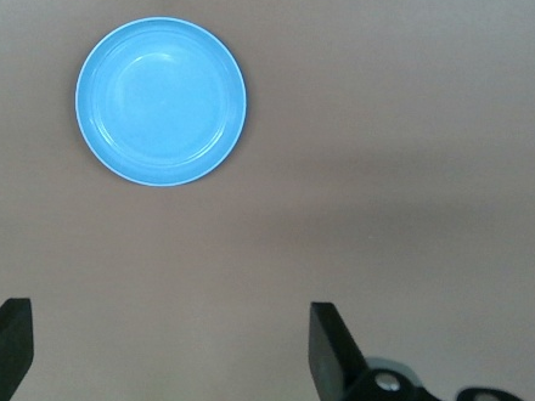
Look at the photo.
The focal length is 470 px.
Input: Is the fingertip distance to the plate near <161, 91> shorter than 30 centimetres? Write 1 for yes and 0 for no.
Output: 0
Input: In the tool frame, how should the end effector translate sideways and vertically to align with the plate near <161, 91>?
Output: 4.0 centimetres to the left, 6.9 centimetres up
